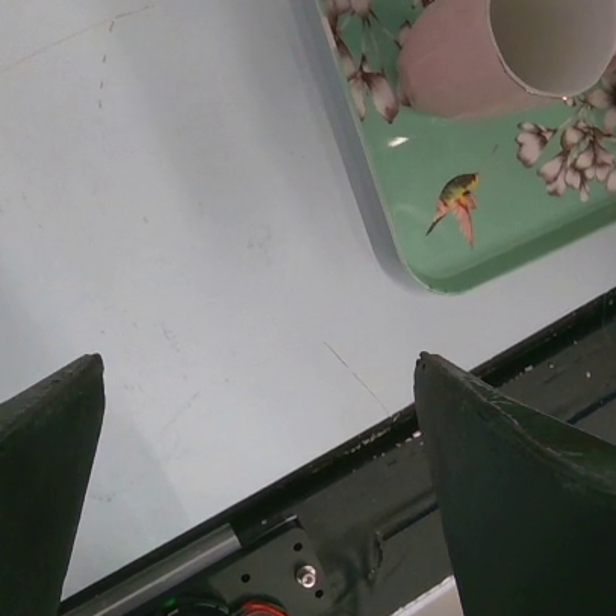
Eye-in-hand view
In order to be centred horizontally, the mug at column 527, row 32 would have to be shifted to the left.
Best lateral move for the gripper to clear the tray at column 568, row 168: left.
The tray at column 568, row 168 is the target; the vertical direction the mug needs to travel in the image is down.
